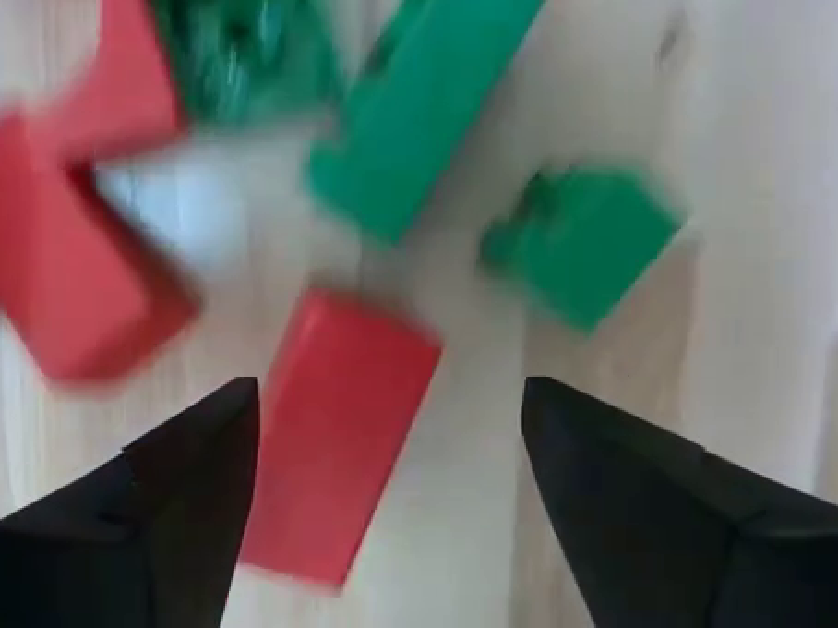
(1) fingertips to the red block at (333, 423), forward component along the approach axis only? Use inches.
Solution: 0.3
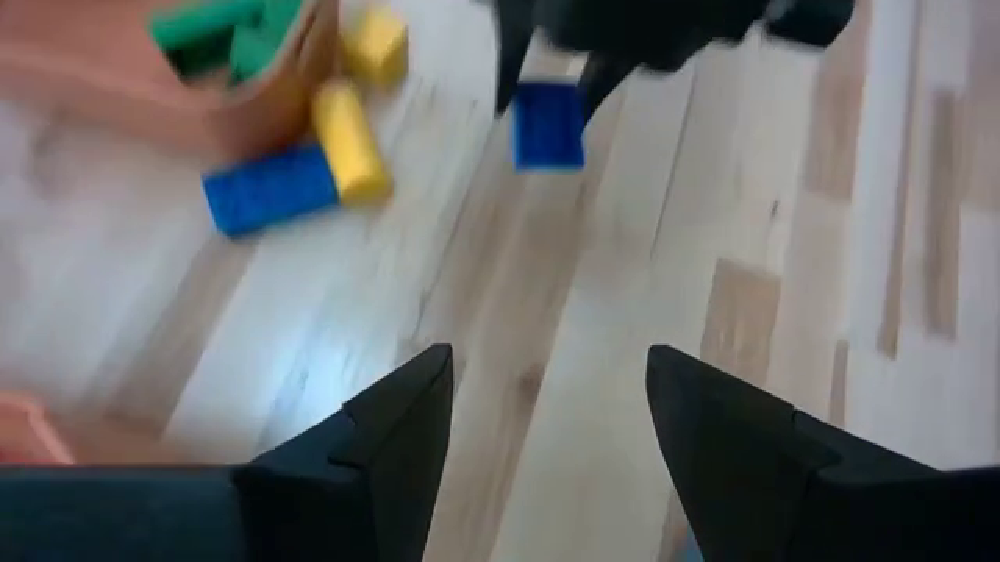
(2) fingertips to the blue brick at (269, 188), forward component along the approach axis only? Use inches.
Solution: 6.8
